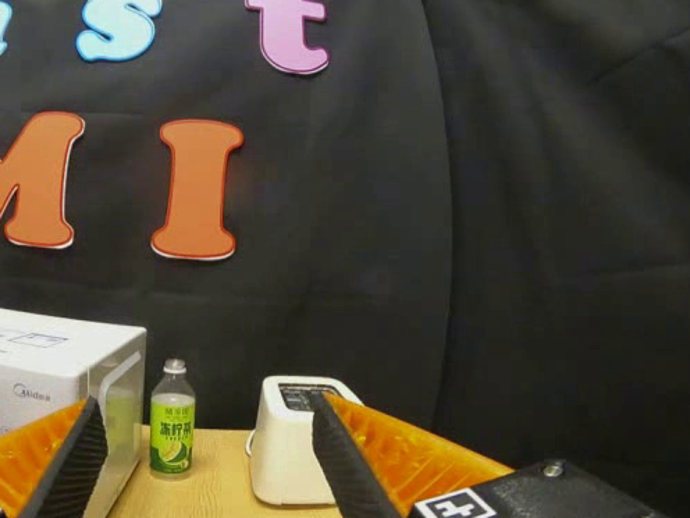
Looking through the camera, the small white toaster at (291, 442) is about 0.481 m away.
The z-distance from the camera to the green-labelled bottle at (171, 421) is 0.529 m.
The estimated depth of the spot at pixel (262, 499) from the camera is 0.489 m.
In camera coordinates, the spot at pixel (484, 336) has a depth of 0.832 m.
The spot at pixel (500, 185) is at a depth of 0.843 m.
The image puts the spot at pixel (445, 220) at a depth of 0.923 m.
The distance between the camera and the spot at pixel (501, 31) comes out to 0.823 m.
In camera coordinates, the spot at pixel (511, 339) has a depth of 0.782 m.
